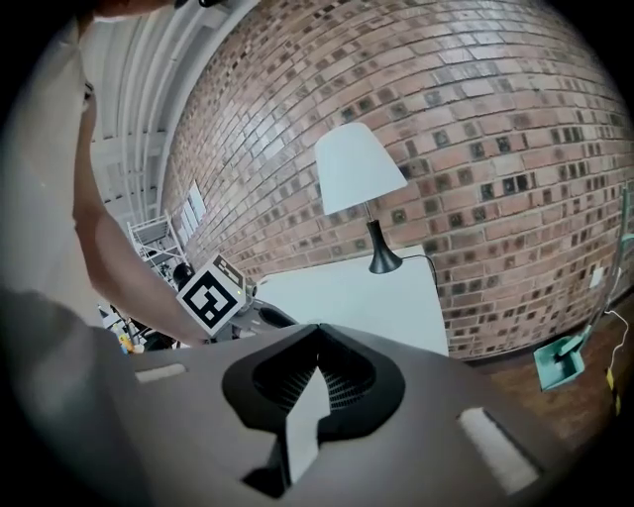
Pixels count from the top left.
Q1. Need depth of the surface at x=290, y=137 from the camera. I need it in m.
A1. 0.483 meters.

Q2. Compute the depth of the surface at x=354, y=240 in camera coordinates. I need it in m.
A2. 0.537 meters.

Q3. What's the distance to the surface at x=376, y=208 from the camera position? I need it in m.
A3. 0.457 meters.

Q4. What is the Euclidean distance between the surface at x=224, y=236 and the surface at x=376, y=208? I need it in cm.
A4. 101.1 centimeters.

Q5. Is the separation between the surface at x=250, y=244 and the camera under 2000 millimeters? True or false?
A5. True.

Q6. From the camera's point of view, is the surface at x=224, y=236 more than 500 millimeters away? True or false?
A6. True.

